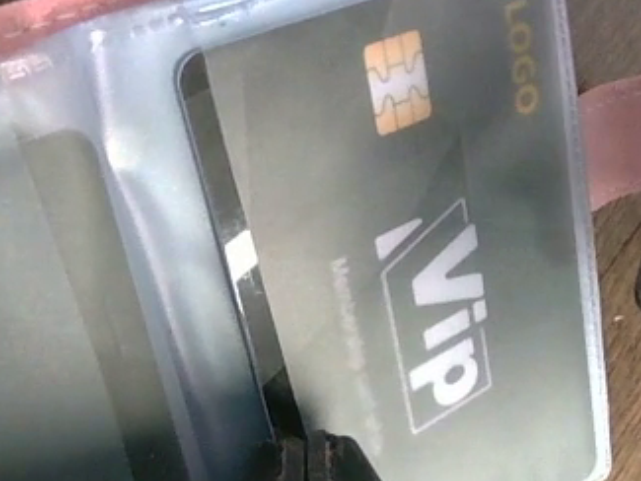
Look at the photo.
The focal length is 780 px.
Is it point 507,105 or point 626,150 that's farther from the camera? point 626,150
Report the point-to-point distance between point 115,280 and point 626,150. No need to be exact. 9 cm
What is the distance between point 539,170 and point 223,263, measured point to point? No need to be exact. 5 cm
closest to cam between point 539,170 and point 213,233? point 213,233
